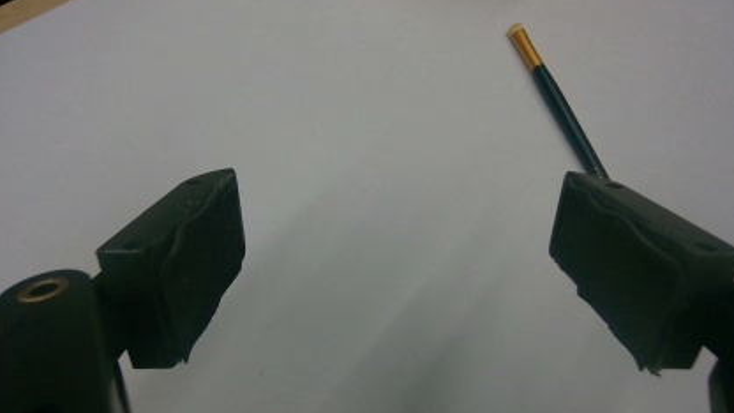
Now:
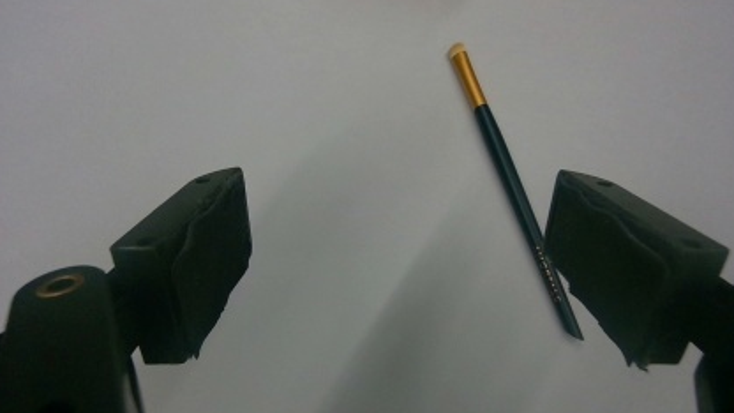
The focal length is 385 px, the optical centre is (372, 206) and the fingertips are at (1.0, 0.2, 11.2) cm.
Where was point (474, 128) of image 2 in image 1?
[532, 87]
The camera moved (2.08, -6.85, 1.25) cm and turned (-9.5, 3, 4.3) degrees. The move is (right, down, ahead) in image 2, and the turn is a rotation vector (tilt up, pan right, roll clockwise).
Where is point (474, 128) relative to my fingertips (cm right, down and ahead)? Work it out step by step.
Same point in image 1: (532, 87)
Lens distortion: small
With the camera's turn undone = (532, 87) rotated by (9.5, -3, -4.3) degrees = (507, 4)
Disparity in y = 4 - 128 = -124 px
Pixels from centre = 4 - 206 = -202 px
Depth = (focal length * move down - pixels from centre * move ahead) / disparity = (385 * (-6.85) - (-202) * 1.25) / (-124) = (-2637.25 - (-252.5)) / (-124) = -2384.75 / (-124) = 19.2 cm
Right of the camera = (x - centre x) * depth / focal length = (474 - 372) * 19.2 / 385 = 5.1 cm
Down from the camera = (y - centre y) * depth / focal length = (128 - 206) * 19.2 / 385 = -3.9 cm
From the fingertips = (right, down, depth) - fingertips = (5.1, -3.9, 19.2) - (1.0, 0.2, 11.2) = (4.1, -4.1, 8.0) cm
Would closing now pinch that exact spot? no
